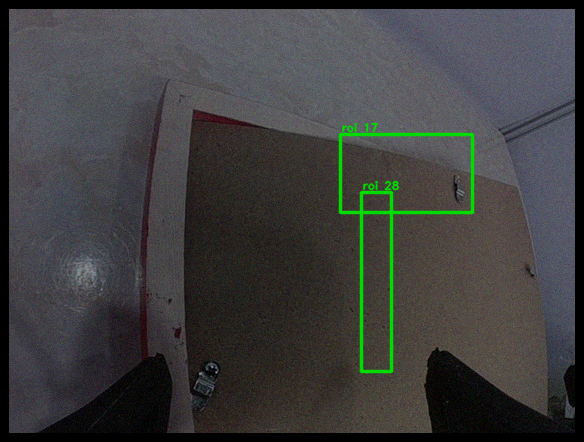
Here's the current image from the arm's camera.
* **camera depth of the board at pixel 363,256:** 16 cm.
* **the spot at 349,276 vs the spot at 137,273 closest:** The spot at 137,273.
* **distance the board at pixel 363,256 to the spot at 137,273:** 11 cm.
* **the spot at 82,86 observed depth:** 12 cm.
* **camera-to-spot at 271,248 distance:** 14 cm.
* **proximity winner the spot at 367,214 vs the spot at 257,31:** The spot at 367,214.
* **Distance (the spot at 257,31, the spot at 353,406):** 25 cm.
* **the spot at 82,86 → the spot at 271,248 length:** 13 cm.
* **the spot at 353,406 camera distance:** 13 cm.
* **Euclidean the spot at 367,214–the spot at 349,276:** 4 cm.
